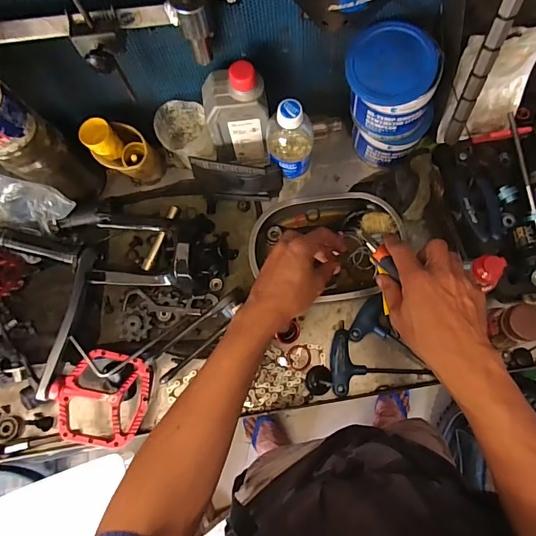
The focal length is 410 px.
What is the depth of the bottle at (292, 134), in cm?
55.7
